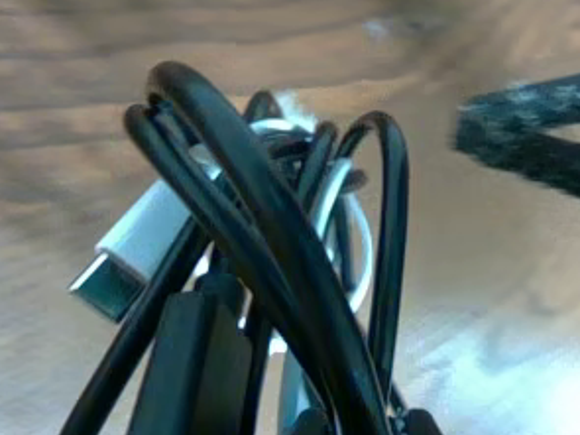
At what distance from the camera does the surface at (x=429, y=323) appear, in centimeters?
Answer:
About 41.4 cm
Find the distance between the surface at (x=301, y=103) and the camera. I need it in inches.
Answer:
About 13.3 in
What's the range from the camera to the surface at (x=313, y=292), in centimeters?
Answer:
About 8.4 cm
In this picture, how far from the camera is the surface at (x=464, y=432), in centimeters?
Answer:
About 44.2 cm
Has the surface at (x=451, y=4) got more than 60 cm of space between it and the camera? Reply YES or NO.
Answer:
NO
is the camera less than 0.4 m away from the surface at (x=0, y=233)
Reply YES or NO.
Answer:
YES
